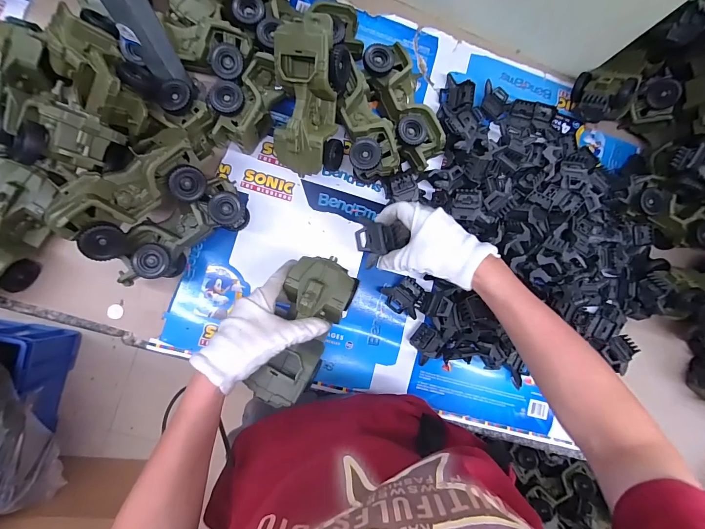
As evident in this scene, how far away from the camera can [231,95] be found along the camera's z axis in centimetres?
45.1

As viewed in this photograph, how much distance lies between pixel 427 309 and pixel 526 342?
0.187 metres

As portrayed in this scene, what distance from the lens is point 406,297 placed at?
536 millimetres

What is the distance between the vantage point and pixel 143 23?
359mm

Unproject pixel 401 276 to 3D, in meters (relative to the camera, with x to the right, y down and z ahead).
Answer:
(0.077, 0.020, 0.537)

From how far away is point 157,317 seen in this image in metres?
0.490

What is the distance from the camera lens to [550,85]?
60.6cm

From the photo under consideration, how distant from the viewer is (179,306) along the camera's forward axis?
0.497 meters

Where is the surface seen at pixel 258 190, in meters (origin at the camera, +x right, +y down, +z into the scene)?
(-0.146, -0.115, 0.524)

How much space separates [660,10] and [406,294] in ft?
1.726

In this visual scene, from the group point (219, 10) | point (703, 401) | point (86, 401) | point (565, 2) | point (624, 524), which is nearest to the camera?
point (624, 524)

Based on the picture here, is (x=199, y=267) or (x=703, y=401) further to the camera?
(x=703, y=401)

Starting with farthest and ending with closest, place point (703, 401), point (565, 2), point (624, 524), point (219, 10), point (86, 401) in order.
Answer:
point (86, 401)
point (703, 401)
point (565, 2)
point (219, 10)
point (624, 524)

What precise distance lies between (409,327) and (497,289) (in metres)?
0.208

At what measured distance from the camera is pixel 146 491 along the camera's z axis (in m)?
0.300

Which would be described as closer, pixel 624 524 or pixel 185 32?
pixel 624 524

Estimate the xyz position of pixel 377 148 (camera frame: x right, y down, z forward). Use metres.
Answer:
(0.034, -0.159, 0.464)

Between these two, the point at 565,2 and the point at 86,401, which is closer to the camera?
the point at 565,2

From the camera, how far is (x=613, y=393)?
0.308 metres

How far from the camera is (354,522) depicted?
0.215 m

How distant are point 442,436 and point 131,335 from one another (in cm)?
44.1

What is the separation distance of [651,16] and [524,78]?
0.173 m

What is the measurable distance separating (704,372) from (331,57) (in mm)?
767
